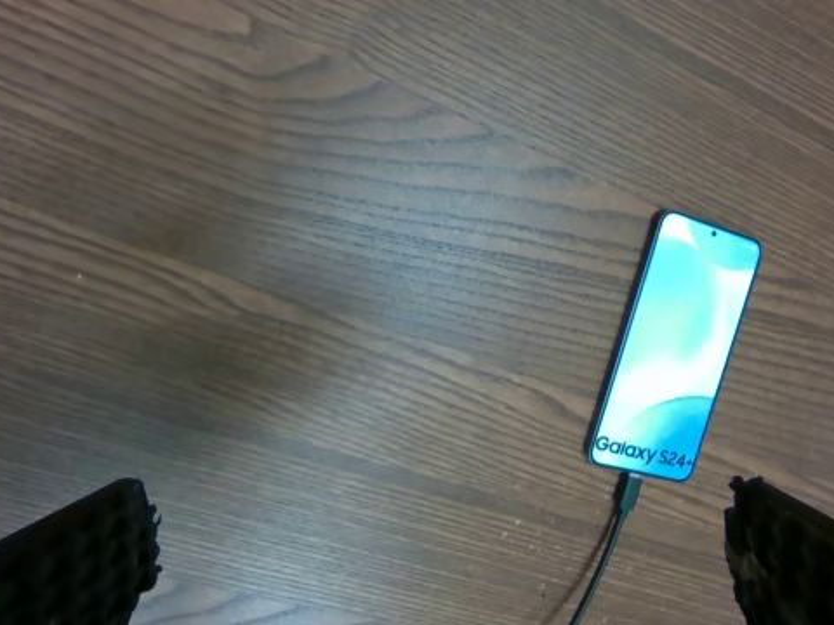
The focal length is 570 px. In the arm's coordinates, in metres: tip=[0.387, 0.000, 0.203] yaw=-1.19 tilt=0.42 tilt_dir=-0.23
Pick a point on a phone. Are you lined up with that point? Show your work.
Phone: at (699, 268)
Spot straight below the gripper: (324, 333)
Offset right in the image: about 0.221 m
Offset up in the image: about 0.034 m
Image right, in the arm's axes = (cos(yaw), sin(yaw)) = (cos(-1.19), sin(-1.19)) = (0.372, -0.928)
Image up, in the arm's axes = (-sin(yaw), cos(yaw)) = (0.928, 0.372)
Move = offset right * image right + offset up * image up = 0.221 * (0.372, -0.928) + 0.034 * (0.928, 0.372) = (0.114, -0.192) m
Target = tip + move = (0.387, 0.000) + (0.114, -0.192) = (0.501, -0.192) m
Distance to move = sqrt(0.114^2 + (-0.192)^2) = 0.223 m
Lined up (within 0.02 m)? 0.223 >= 0.02, so no
